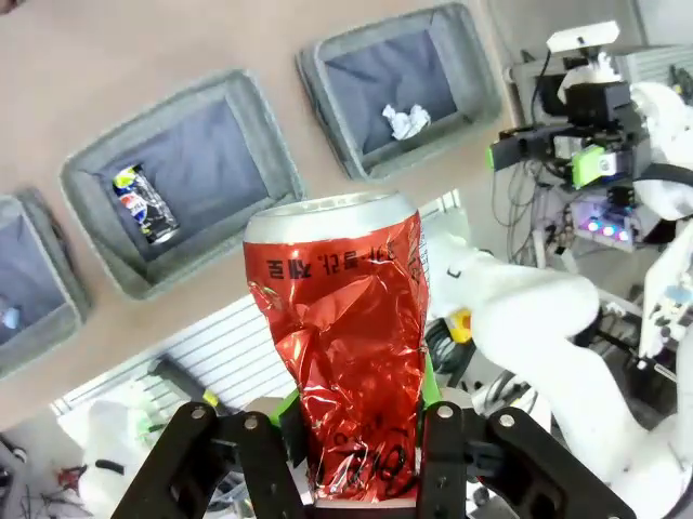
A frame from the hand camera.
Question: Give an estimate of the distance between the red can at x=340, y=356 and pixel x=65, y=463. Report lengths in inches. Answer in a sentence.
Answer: The red can at x=340, y=356 and pixel x=65, y=463 are 82.3 inches apart.

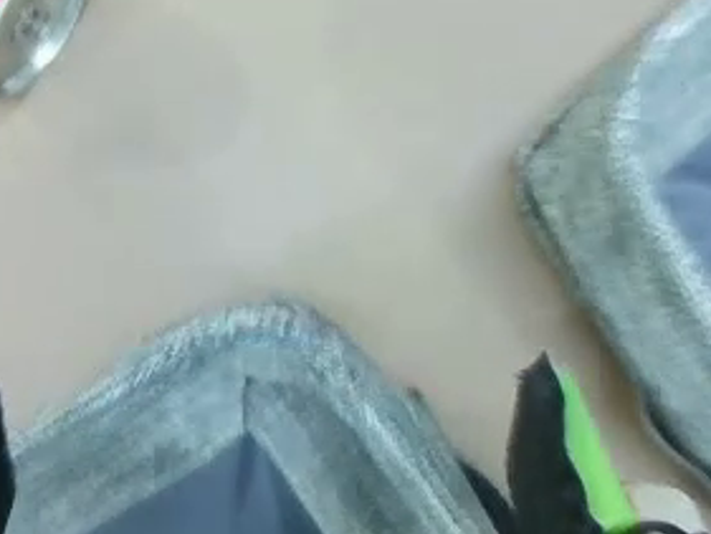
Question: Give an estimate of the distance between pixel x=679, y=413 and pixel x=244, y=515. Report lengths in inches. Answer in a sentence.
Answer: Pixel x=679, y=413 and pixel x=244, y=515 are 5.1 inches apart.

